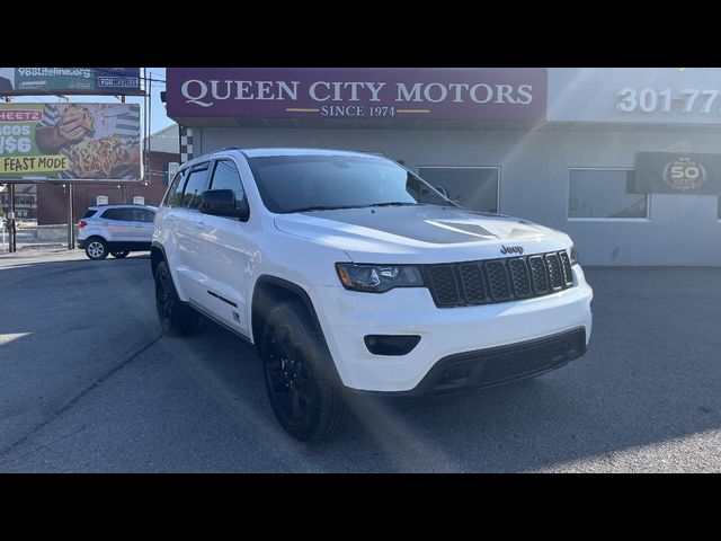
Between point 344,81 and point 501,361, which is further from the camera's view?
point 344,81

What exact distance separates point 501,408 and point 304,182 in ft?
7.29

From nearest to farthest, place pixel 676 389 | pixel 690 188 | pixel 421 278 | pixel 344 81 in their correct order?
pixel 421 278 < pixel 676 389 < pixel 344 81 < pixel 690 188

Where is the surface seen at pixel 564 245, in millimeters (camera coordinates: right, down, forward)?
(1357, -168, 3498)

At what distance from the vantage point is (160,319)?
19.8ft

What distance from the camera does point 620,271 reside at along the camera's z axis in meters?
11.5

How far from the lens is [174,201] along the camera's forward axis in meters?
5.80

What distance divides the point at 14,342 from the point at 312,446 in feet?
14.7

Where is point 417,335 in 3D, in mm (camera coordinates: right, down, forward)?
(294, 335, 2727)

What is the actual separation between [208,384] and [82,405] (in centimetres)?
93

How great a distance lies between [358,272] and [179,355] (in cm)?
308

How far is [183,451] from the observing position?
3180 mm

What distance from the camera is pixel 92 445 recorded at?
3273 millimetres

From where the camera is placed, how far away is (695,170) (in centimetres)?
1230

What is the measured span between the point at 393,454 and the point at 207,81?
8.99 meters

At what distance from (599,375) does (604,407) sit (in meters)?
0.76

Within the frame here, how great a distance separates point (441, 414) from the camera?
366 centimetres

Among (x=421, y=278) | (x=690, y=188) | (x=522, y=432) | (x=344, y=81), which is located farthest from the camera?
(x=690, y=188)

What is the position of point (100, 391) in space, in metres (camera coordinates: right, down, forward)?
(-2.09, 0.97, 4.23)

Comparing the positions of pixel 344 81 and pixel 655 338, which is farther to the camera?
pixel 344 81

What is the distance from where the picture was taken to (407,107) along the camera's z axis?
10.3m

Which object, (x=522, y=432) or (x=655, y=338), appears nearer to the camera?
(x=522, y=432)

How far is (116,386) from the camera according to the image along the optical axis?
14.3ft
